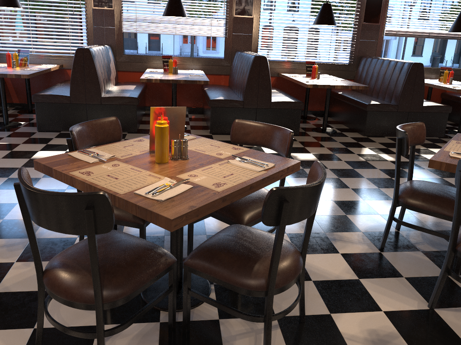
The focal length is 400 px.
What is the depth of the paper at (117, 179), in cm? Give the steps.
Edge pixels: (71, 173), (164, 177)
Real size ≈ 41.9 cm
Size in pixels = √((164 - 71)² + (177 - 173)²) = 93 px
Distance = focal length · real size / size in pixels = 400 · 41.9 / 93 = 180.2 cm
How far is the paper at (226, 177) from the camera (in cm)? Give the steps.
Edge pixels: (177, 176), (265, 171)
Real size ≈ 41.5 cm
Size in pixels = √((265 - 177)² + (176 - 171)²) = 88 px
Distance = focal length · real size / size in pixels = 400 · 41.5 / 88 = 188.6 cm
